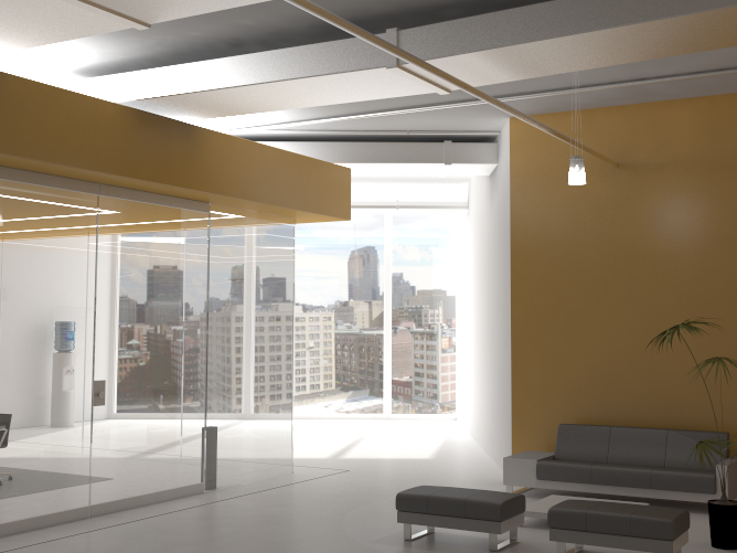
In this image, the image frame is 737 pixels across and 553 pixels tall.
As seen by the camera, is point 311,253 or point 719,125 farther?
point 311,253

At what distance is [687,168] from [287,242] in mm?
4995

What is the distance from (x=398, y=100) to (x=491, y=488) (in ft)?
15.2

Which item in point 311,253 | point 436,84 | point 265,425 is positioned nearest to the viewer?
point 436,84

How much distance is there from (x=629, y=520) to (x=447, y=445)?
818cm

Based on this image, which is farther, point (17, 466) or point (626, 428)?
point (626, 428)

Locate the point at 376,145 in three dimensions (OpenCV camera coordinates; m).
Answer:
(0.11, -1.80, 13.39)

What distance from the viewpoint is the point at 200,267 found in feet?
36.6

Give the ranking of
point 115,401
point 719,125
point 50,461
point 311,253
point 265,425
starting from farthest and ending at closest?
point 311,253, point 265,425, point 719,125, point 115,401, point 50,461

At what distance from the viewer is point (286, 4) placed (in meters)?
8.02

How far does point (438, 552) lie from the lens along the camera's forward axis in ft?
26.8

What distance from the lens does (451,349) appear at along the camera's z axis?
20.1 metres

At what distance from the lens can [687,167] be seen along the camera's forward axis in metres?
11.1

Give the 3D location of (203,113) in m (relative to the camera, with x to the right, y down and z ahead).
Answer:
(-1.69, -1.68, 10.03)

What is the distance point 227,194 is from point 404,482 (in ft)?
13.3

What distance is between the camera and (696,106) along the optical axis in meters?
11.1

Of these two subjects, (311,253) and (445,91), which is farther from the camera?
(311,253)

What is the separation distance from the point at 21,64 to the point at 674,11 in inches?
254

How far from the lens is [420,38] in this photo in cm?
793

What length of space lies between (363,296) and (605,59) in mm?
12629

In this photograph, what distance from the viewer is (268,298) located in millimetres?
12239

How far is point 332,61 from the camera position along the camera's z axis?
8355 millimetres

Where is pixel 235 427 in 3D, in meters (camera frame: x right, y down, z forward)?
(-1.57, 1.78, 11.62)
